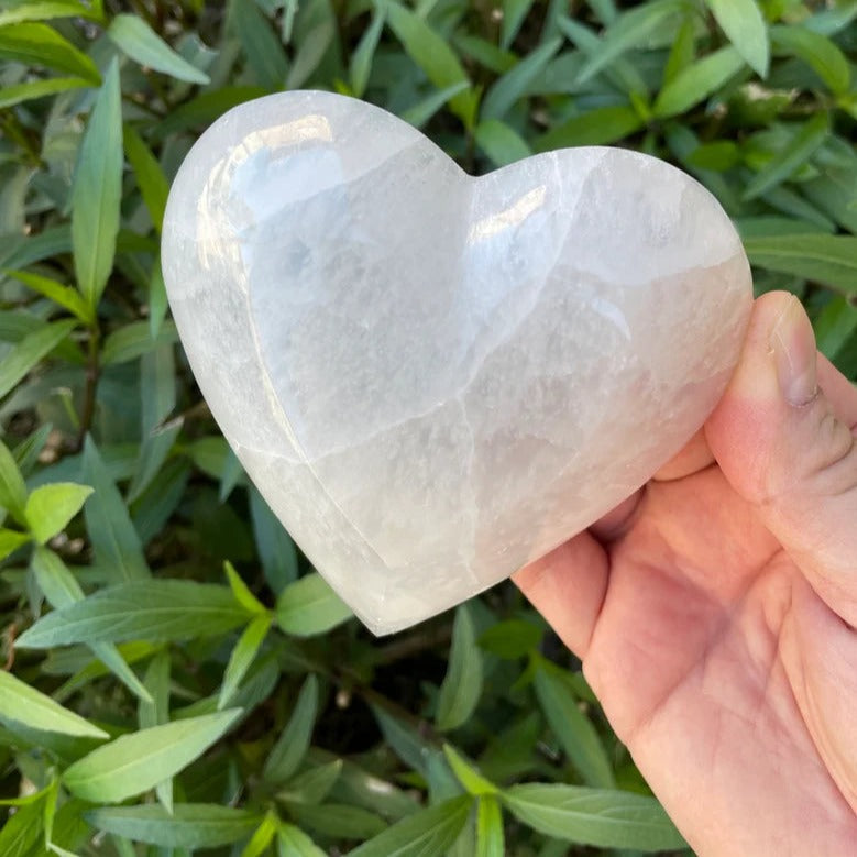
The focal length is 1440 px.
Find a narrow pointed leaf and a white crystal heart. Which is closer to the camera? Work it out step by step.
Narrow pointed leaf: at (98, 191), depth ≈ 31.4 cm
White crystal heart: at (445, 339), depth ≈ 26.2 cm
Depths: 26.2 < 31.4
Closer to the camera: white crystal heart
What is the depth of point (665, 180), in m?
0.26
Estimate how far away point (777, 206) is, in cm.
35.3
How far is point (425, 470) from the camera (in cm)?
26.6
